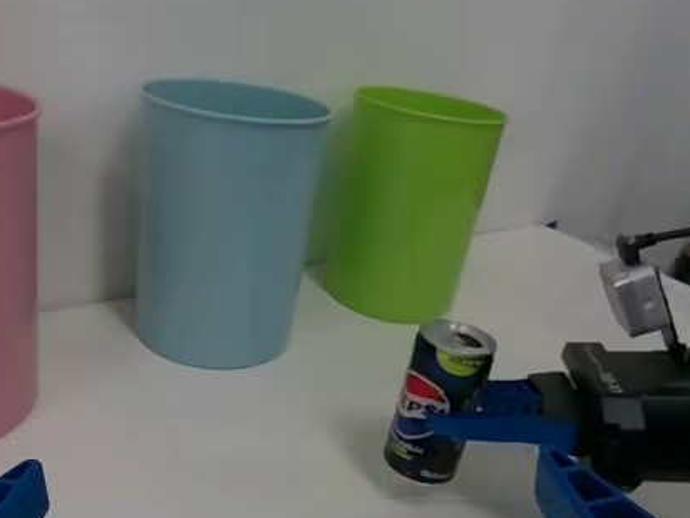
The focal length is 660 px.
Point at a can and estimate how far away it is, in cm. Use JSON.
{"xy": [446, 369], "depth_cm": 38.2}
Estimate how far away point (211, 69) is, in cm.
58.2
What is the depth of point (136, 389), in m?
0.501
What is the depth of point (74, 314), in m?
0.589
